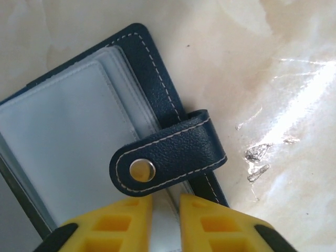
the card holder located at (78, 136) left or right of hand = Left
